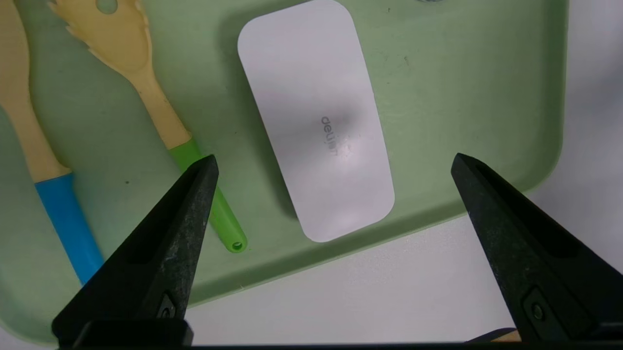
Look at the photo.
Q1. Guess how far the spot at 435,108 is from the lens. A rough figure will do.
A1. 21 centimeters

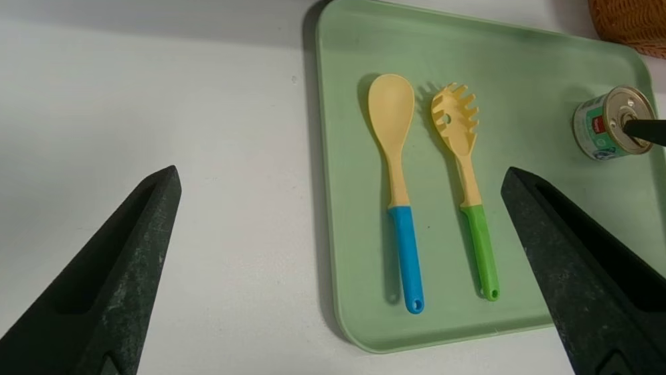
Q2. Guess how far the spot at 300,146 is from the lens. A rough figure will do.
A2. 31 centimeters

